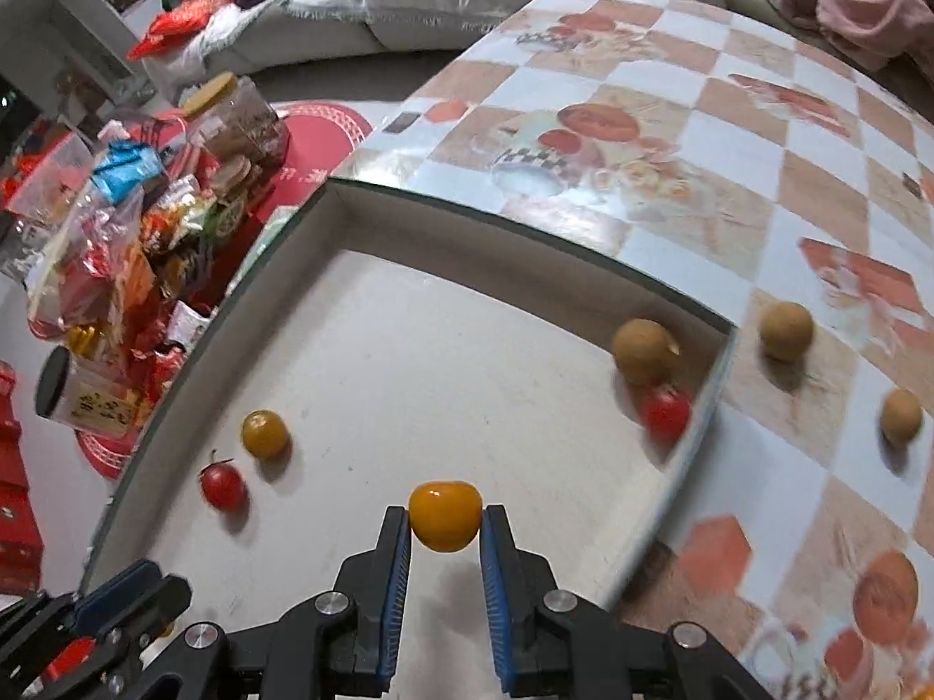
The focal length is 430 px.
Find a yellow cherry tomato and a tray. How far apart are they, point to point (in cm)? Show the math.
Yellow cherry tomato: at (443, 507), depth ≈ 11.1 cm
Tray: at (419, 340), depth ≈ 19.4 cm
Offset in the image plane ≈ 5.8 cm
Depth offset = 19.4 - 11.1 = 8.3 cm
Distance = sqrt(offset in the image plane^2 + depth offset^2) = sqrt(5.8^2 + 8.3^2) = 10.1 cm
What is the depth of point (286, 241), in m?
0.206
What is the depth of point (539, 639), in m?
0.069
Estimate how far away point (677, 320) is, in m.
0.142
